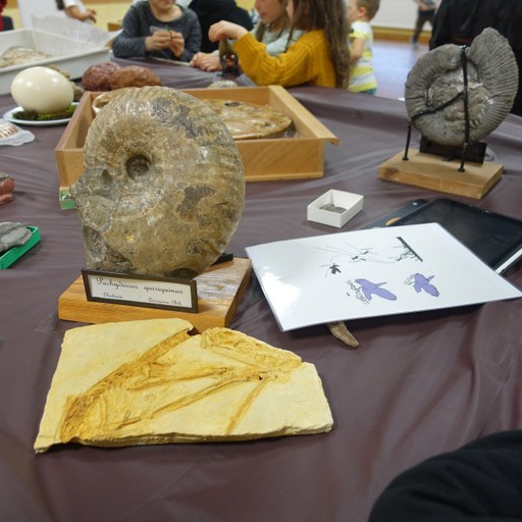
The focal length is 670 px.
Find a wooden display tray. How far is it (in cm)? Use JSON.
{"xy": [251, 151], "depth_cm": 98.9}
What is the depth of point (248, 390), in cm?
57.8
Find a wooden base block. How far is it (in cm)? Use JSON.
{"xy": [209, 301], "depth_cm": 67.3}
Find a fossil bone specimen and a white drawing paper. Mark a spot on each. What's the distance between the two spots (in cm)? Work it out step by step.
Fossil bone specimen: at (176, 388), depth ≈ 58.0 cm
White drawing paper: at (372, 274), depth ≈ 71.9 cm
Gap in the image plane ≈ 21.5 cm
Depth gap = 71.9 - 58.0 = 13.9 cm
Distance = sqrt(gap in the image plane^2 + depth gap^2) = sqrt(21.5^2 + 13.9^2) = 25.6 cm
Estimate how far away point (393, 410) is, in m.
0.58
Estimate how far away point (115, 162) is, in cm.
65.4
